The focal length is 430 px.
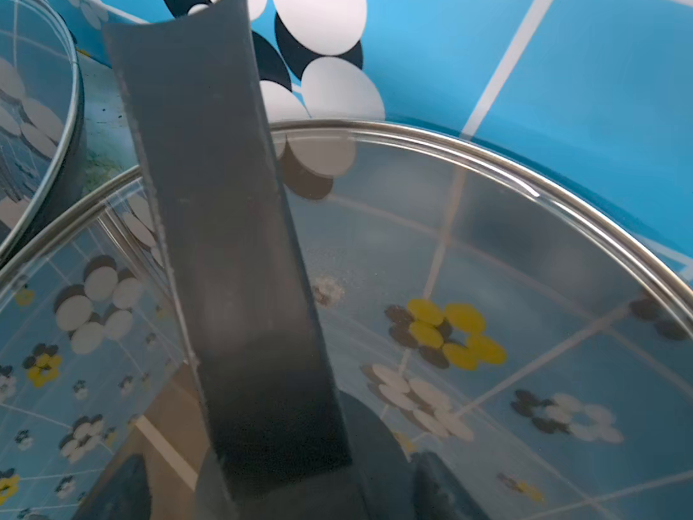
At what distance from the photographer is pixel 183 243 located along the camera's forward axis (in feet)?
0.286

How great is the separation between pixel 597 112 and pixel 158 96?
173 millimetres

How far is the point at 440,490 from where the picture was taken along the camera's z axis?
86 millimetres

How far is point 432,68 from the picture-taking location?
21.0 centimetres

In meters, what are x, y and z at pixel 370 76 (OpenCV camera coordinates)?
(0.011, -0.092, 0.230)

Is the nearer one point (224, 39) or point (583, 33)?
point (224, 39)

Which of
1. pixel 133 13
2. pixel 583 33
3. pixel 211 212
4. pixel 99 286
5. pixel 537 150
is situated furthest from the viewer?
pixel 133 13

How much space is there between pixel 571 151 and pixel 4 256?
0.827ft

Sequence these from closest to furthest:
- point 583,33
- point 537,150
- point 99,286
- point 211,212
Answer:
point 211,212 < point 583,33 < point 99,286 < point 537,150

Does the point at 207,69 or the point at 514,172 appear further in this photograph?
the point at 514,172

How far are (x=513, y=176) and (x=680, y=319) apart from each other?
77mm

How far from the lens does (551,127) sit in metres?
0.205

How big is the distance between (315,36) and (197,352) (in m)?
0.196

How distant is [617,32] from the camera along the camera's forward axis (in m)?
0.166

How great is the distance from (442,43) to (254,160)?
0.140m

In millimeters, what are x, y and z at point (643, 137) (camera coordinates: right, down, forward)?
(113, -46, 189)

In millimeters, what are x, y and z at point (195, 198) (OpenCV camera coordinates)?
(-33, -13, 89)

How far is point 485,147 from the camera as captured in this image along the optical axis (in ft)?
0.695

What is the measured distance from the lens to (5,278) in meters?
0.161

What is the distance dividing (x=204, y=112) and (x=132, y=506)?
3.12 inches

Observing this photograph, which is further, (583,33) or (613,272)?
(613,272)

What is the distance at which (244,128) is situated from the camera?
0.095 meters

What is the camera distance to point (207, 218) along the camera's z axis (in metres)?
0.089
